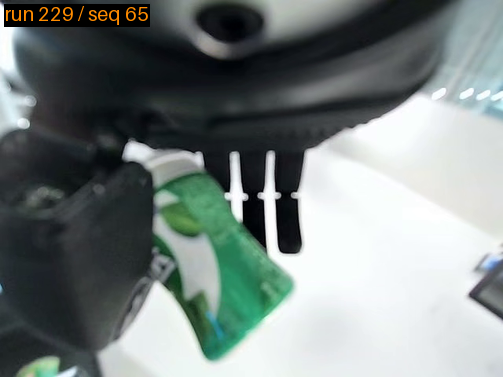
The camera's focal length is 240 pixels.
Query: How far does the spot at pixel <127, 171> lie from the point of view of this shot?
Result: 0.061m
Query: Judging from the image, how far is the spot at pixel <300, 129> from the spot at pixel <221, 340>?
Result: 0.075m
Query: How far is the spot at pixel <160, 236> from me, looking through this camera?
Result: 0.089m
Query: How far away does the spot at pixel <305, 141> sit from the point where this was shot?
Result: 0.075m
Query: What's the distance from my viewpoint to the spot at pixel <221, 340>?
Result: 0.083m
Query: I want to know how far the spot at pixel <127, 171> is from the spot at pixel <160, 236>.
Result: 0.035m
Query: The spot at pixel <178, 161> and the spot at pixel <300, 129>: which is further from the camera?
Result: the spot at pixel <178, 161>
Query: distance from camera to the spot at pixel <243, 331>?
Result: 0.084m
